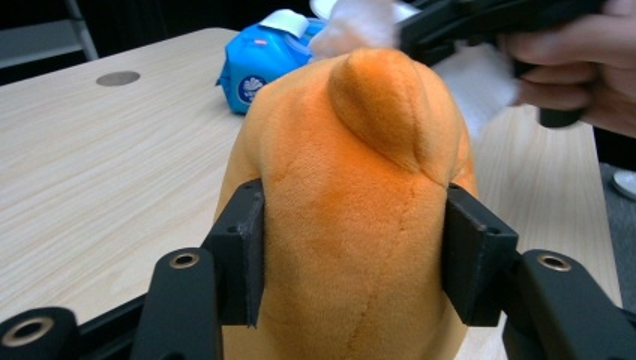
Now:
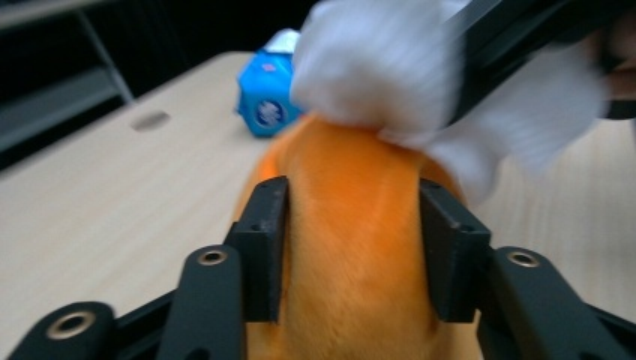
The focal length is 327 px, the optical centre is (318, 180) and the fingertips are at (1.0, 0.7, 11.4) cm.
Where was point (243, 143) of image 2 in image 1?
[221, 117]
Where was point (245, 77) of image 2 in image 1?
[232, 46]
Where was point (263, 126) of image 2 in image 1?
[245, 103]
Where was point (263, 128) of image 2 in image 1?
[245, 105]
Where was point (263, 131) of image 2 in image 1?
[244, 108]
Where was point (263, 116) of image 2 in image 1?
[247, 92]
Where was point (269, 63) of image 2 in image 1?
[261, 37]
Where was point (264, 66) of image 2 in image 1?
[256, 39]
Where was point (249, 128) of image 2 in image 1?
[229, 103]
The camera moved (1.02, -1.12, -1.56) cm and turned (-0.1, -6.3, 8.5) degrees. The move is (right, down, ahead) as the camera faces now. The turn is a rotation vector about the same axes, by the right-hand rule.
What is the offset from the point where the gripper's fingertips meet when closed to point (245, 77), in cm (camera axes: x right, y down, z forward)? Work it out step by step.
In image 1: (232, 46)
Lens distortion: small
Without the rotation = (232, 46) rotated by (0.1, 6.3, -8.5) degrees = (251, 60)
Shift in y = 60 - 77 = -17 px
Pixels from centre = 60 - 180 = -120 px
Depth = (focal length * move down - pixels from centre * move ahead) / shift = (327 * (-1.12) - (-120) * (-1.56)) / (-17) = (-366.24 - 187.2) / (-17) = -553.44 / (-17) = 32.6 cm
Right of the camera = (x - centre x) * depth / focal length = (245 - 318) * 32.6 / 327 = -7.3 cm
Down from the camera = (y - centre y) * depth / focal length = (77 - 180) * 32.6 / 327 = -10.3 cm
Offset = (right, down, depth) - fingertips = (-7.3, -10.3, 32.6) - (1.0, 0.7, 11.4) = (-8.3, -11.0, 21.2) cm
Between the fingers? no
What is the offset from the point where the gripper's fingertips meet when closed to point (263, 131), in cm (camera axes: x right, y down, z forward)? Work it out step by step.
In image 1: (244, 108)
Lens distortion: small
Without the rotation = (244, 108) rotated by (0.1, 6.3, -8.5) degrees = (271, 118)
Shift in y = 118 - 131 = -13 px
Pixels from centre = 118 - 180 = -62 px
Depth = (focal length * move down - pixels from centre * move ahead) / shift = (327 * (-1.12) - (-62) * (-1.56)) / (-13) = (-366.24 - 96.72) / (-13) = -462.96 / (-13) = 35.6 cm
Right of the camera = (x - centre x) * depth / focal length = (263 - 318) * 35.6 / 327 = -6.0 cm
Down from the camera = (y - centre y) * depth / focal length = (131 - 180) * 35.6 / 327 = -5.3 cm
Offset = (right, down, depth) - fingertips = (-6.0, -5.3, 35.6) - (1.0, 0.7, 11.4) = (-7.0, -6.0, 24.2) cm
Between the fingers? no
